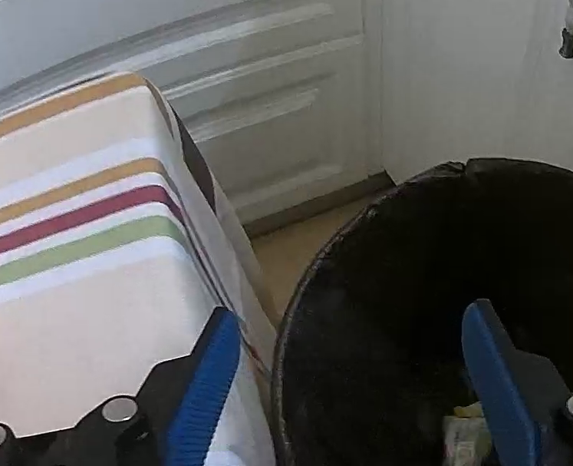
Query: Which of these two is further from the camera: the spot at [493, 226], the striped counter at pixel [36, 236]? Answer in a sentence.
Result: Of the two, the spot at [493, 226] and the striped counter at pixel [36, 236], the farther is the spot at [493, 226].
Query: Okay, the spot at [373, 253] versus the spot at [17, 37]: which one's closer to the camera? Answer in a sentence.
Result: Looking at the spot at [373, 253] and the spot at [17, 37], the camera sits closer to the spot at [373, 253].
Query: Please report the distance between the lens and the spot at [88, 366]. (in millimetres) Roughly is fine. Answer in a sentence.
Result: The spot at [88, 366] has a depth from the camera of 151 millimetres.
